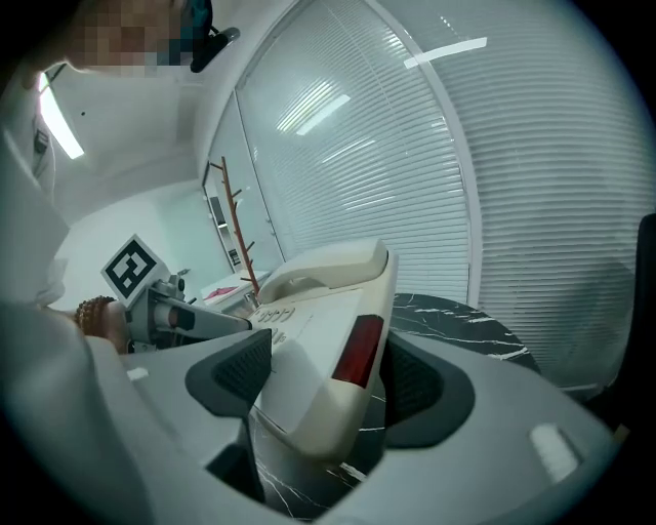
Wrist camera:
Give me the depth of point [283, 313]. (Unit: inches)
Point [283, 313] sits about 4.4 inches away.
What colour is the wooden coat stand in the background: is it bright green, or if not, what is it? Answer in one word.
Brown
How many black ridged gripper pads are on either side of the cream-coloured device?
There are two black gripper pads.
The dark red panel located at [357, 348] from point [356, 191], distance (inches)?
Somewhere around 25.5 inches.
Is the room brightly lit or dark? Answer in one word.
Bright
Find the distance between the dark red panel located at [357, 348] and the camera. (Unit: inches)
Close to 2.5 inches.
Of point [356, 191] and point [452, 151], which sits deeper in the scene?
It's point [356, 191].
